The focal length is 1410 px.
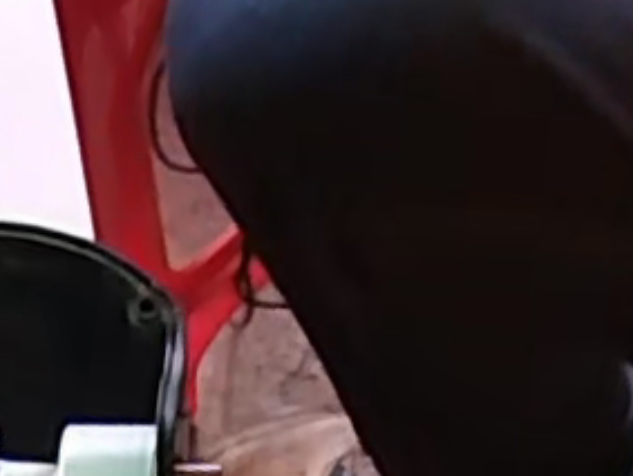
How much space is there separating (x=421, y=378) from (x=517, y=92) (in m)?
0.17

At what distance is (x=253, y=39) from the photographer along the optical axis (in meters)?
0.36

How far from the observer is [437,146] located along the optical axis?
14.50 inches

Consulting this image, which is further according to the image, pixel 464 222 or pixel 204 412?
pixel 204 412

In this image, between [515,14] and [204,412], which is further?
[204,412]

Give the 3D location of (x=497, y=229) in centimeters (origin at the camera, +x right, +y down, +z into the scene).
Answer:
(4.9, -0.2, 38.4)

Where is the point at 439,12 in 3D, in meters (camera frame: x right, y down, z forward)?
(0.030, -0.055, 0.350)

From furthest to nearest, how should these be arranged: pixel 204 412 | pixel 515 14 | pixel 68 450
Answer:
pixel 204 412
pixel 515 14
pixel 68 450

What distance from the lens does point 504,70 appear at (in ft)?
1.18

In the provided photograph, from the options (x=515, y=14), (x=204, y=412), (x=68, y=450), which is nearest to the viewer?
(x=68, y=450)

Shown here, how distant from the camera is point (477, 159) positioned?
372 mm

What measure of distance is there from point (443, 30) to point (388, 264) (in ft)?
0.26

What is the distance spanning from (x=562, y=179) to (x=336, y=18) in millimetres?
77

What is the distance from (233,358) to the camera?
0.82 m

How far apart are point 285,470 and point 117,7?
325 millimetres

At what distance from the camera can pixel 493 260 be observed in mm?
395

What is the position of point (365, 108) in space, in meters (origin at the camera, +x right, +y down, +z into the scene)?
(0.012, -0.033, 0.362)

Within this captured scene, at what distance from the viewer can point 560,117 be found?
0.37m

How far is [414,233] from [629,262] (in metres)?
0.06

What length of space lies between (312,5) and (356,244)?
0.246ft

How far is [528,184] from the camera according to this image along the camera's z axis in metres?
0.38

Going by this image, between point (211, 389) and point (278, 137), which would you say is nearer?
point (278, 137)

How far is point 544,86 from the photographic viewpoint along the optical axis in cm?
36.5
